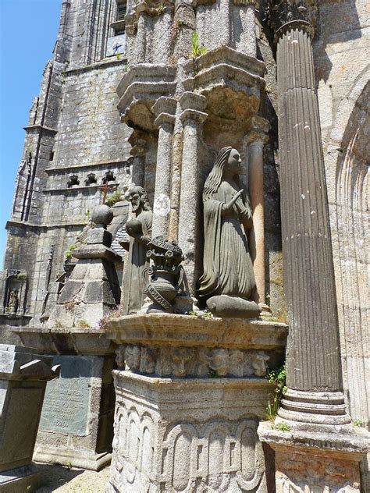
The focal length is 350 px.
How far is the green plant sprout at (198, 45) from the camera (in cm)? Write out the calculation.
Endpoints: (195, 31), (195, 58)
Actual size ≈ 31.0 cm
Size in the image = 58 − 31 = 27 px
Depth = focal length × actual size ÷ size in the image = 350 × 31.0 ÷ 27 = 401.9 cm
